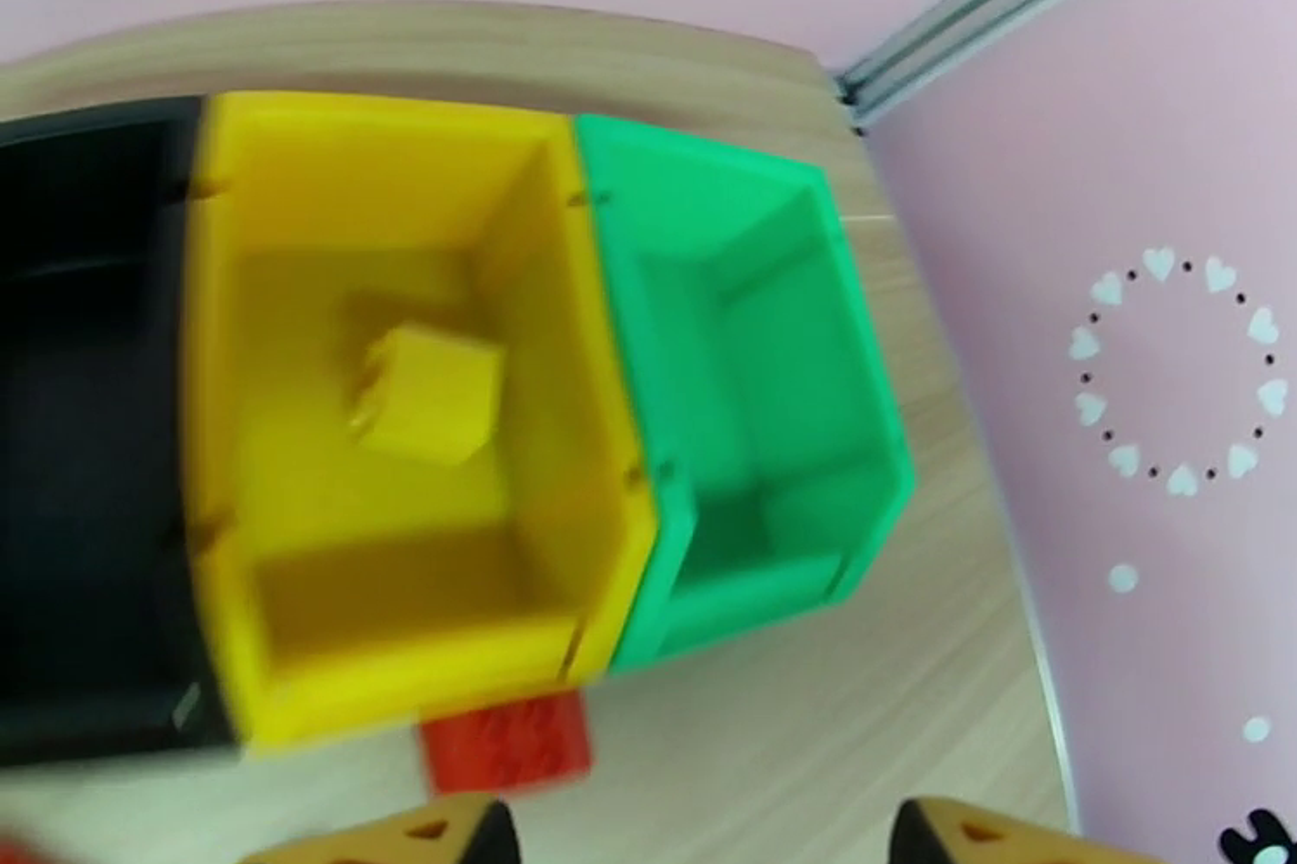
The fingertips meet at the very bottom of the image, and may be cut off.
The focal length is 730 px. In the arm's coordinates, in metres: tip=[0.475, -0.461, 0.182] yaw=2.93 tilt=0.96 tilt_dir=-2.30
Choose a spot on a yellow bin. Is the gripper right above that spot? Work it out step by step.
Yellow bin: at (421, 506)
Going straight down, the gripper lands at: (414, 742)
Gap right in the image ≈ -0.004 m
Gap up in the image ≈ 0.081 m
Image right, in the arm's axes = (cos(yaw), sin(yaw)) = (cos(2.93), sin(2.93)) = (-0.978, 0.210)
Image up, in the arm's axes = (-sin(yaw), cos(yaw)) = (-0.210, -0.978)
Move = gap right × image right + gap up × image up = -0.004 × (-0.978, 0.210) + 0.081 × (-0.210, -0.978) = (-0.013, -0.080) m
Target = tip + move = (0.475, -0.461) + (-0.013, -0.080) = (0.462, -0.541) m
Distance to move = √((-0.013)² + (-0.080)²) = 0.081 m
Lined up (within 0.02 m)? 0.081 ≥ 0.02, so no
